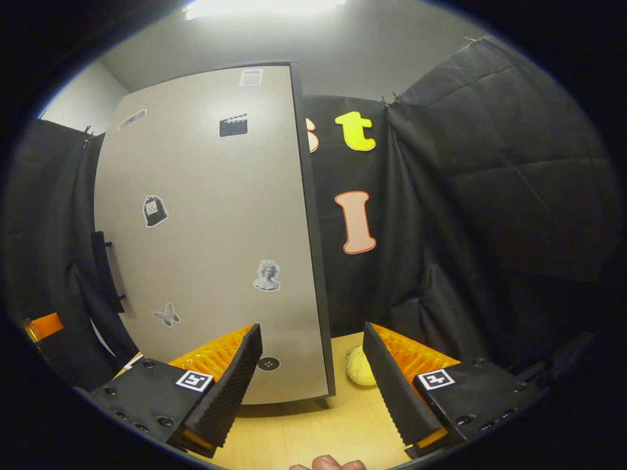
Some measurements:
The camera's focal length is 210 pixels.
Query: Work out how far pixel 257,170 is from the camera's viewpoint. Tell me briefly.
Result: Looks like 27.9 cm.
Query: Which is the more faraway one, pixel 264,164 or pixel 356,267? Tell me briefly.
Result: Looks like pixel 356,267.
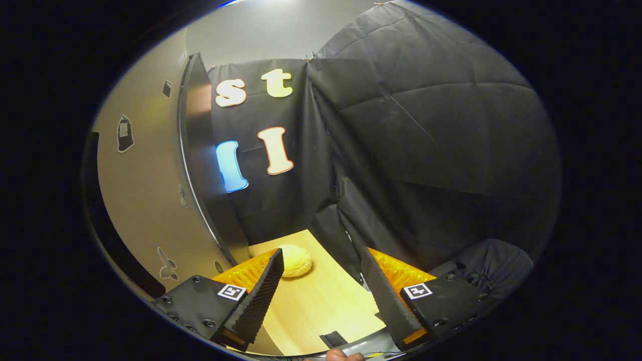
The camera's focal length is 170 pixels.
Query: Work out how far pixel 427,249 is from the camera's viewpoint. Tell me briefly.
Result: Looks like 52.8 cm.
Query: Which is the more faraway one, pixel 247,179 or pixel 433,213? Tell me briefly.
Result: Looks like pixel 247,179.
